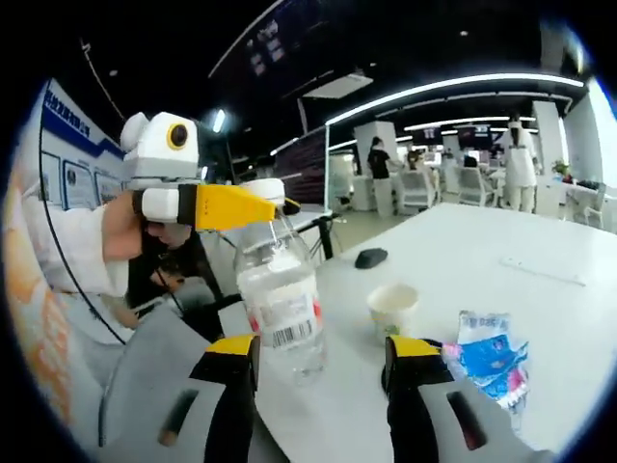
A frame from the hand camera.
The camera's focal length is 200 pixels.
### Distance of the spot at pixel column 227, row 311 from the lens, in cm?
44.6 cm

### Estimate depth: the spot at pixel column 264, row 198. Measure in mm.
118 mm

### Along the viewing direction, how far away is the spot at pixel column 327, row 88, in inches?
101.5 in

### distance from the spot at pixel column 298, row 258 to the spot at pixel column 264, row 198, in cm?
4.3 cm

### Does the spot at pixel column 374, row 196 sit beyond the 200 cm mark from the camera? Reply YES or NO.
YES

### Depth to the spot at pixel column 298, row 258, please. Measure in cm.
12.6 cm

